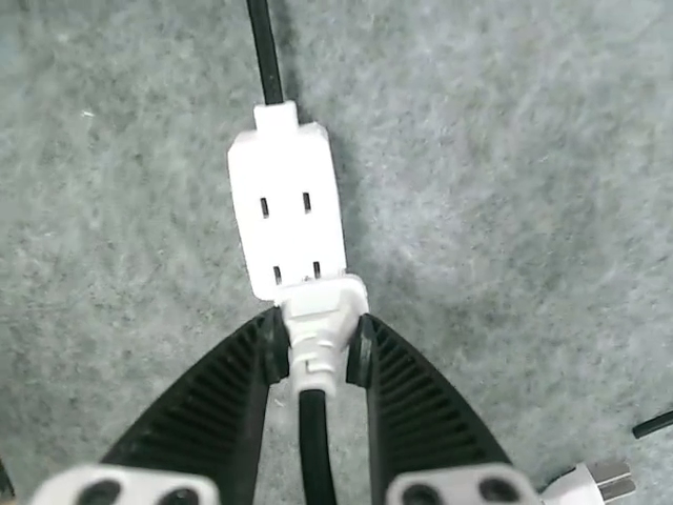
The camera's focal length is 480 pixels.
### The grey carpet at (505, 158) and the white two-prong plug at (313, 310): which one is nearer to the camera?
the white two-prong plug

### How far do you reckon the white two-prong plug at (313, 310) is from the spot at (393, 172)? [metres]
0.069 meters

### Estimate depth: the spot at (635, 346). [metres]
0.210 meters

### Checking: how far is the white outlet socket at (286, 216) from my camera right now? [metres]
0.147 meters

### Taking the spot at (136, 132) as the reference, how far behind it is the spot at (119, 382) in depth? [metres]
0.043 meters

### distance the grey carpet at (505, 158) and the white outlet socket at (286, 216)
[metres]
0.086 meters

